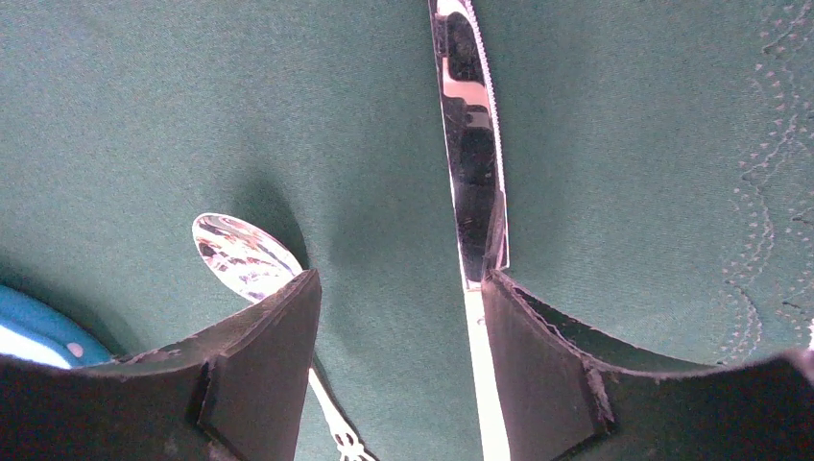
(1) Do we move right or left to line up with the spoon at 244,254?
Solution: left
